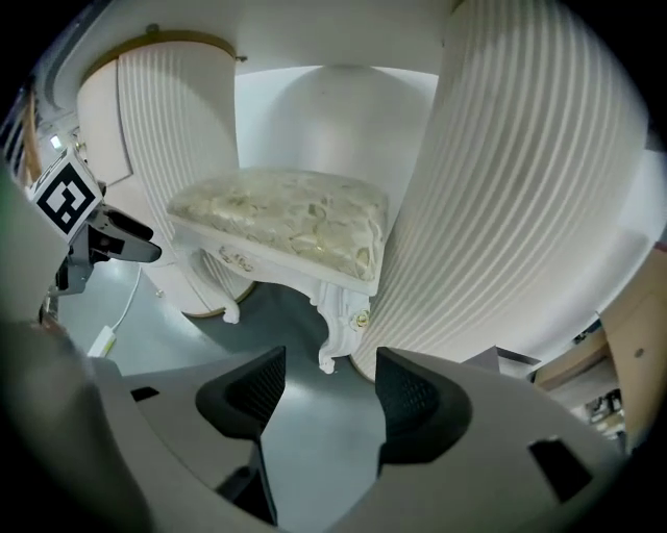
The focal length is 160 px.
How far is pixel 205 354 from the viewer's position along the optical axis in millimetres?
358

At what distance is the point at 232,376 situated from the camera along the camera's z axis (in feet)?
0.173

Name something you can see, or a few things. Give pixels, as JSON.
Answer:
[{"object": "white table", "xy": [302, 272]}]

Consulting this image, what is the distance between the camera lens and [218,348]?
14.81 inches

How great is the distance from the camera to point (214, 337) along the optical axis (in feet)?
1.280

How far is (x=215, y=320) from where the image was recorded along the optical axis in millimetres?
420
